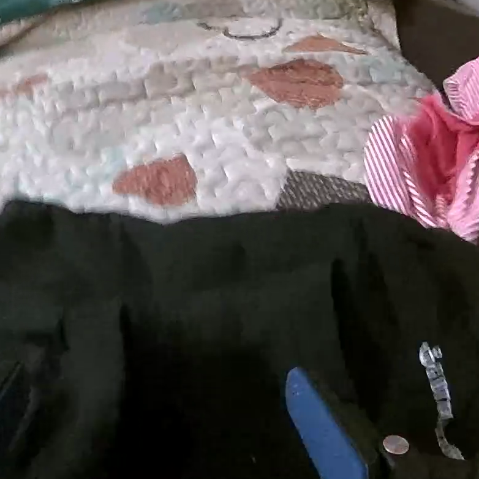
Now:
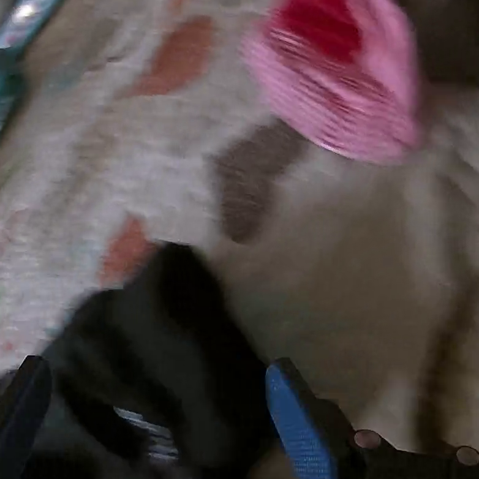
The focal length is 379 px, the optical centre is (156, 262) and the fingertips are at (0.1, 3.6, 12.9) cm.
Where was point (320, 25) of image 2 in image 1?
[429, 157]
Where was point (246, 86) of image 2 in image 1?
[348, 145]
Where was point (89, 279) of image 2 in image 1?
[102, 180]
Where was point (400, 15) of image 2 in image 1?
out of view
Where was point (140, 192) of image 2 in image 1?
[201, 147]
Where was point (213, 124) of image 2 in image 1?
[302, 148]
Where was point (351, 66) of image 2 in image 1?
[431, 200]
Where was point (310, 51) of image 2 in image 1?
[413, 169]
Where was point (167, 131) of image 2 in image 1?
[256, 124]
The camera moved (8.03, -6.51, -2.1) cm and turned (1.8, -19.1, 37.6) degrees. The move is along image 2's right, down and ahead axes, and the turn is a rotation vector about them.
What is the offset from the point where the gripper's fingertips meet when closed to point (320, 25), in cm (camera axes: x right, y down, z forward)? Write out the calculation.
In image 1: (429, 157)
Lens distortion: too large to triangulate
Estimated depth ≈ 19.1 cm
Right of the camera ≈ 10.6 cm
Down from the camera ≈ -15.3 cm
Offset = (right, down, depth) - fingertips = (10.6, -15.3, 19.1) - (0.1, 3.6, 12.9) = (10.5, -18.9, 6.2) cm
Between the fingers? no
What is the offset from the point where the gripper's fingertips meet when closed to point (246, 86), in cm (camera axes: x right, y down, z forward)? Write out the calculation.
In image 1: (348, 145)
Lens distortion: significant, but it mostly cancels in the depth
With the camera's turn undone = (348, 145) rotated by (-1.8, 19.1, -37.6) degrees = (385, -21)
Parallax in x = 385 - 246 = 139 px
Pixels from centre = 385 - 156 = 229 px
Depth = (focal length × move right - pixels from centre × move ahead) / parallax = (379 × 8.03 - 229 × (-2.1)) / 139 = (3043.37 - (-480.9)) / 139 = 3524.27 / 139 = 25.4 cm
Right of the camera ≈ 6.7 cm
Down from the camera ≈ -13.2 cm
Offset = (right, down, depth) - fingertips = (6.7, -13.2, 25.4) - (0.1, 3.6, 12.9) = (6.6, -16.8, 12.5) cm
Between the fingers? no
